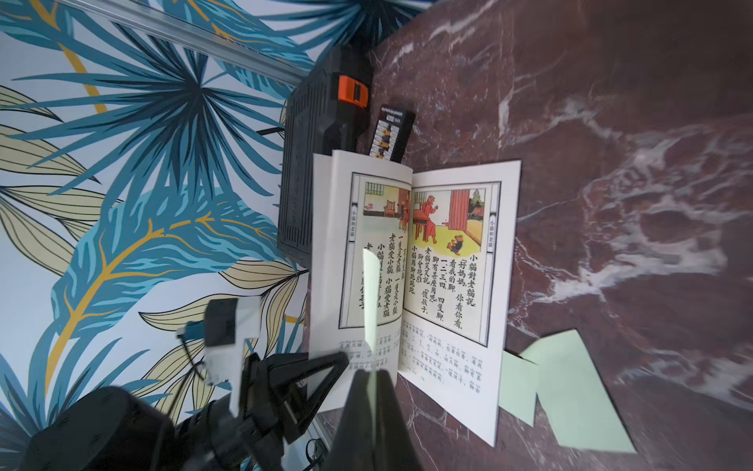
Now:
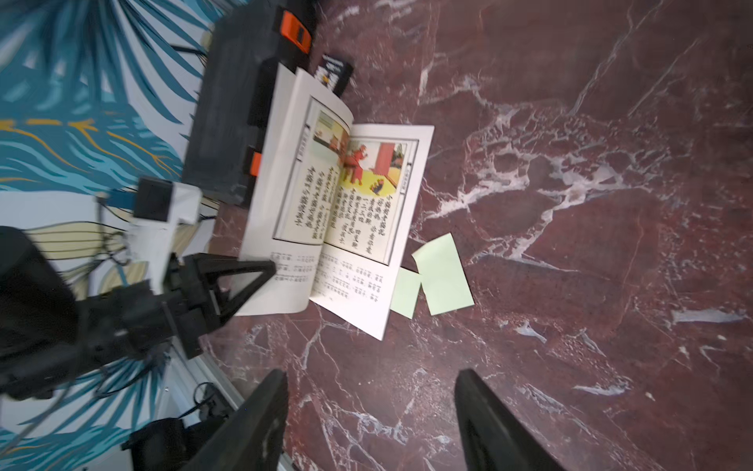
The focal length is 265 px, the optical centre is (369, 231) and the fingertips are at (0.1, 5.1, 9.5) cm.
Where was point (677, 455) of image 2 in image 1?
out of view
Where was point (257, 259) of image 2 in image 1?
[327, 353]
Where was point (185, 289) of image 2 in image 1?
[256, 415]
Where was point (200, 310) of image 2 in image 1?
[273, 432]
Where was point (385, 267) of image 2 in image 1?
[483, 349]
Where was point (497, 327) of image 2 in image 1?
out of view
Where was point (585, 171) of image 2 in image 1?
out of view
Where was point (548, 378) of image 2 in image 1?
out of view
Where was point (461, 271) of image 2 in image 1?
[604, 393]
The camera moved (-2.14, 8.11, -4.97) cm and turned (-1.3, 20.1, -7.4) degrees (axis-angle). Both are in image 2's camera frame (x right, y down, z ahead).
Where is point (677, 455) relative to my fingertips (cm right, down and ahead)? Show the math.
Match in image 1: out of view, so can't triangulate
Depth by eye ~ 19.1 cm
Right of the camera ~ 22.2 cm
Down from the camera ~ 15.1 cm
From the fingertips = (right, down, depth) - fingertips = (22.2, 15.1, 19.1) - (0.1, 5.1, 9.5) = (22.1, 10.0, 9.6) cm
Would closing now pinch that exact spot? no
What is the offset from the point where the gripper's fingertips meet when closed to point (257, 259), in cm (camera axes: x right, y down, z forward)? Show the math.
Match in image 1: (327, 353)
Lens distortion: small
Corrected for the turn = (327, 353) rotated by (1.3, -20.1, 7.4) degrees = (205, 349)
Disparity in y = 349 - 259 = 90 px
Pixels from centre = 349 - 231 = 118 px
Depth = (focal length * move down - pixels from centre * move ahead) / disparity = (265 * 8.11 - 118 * (-4.97)) / 90 = (2149.15 - (-586.46)) / 90 = 2735.61 / 90 = 30.4 cm
Right of the camera ~ -12.9 cm
Down from the camera ~ 3.0 cm
From the fingertips = (right, down, depth) - fingertips = (-12.9, 3.0, 30.4) - (0.1, 5.1, 9.5) = (-13.0, -2.1, 20.9) cm
Would closing now pinch that exact spot? no
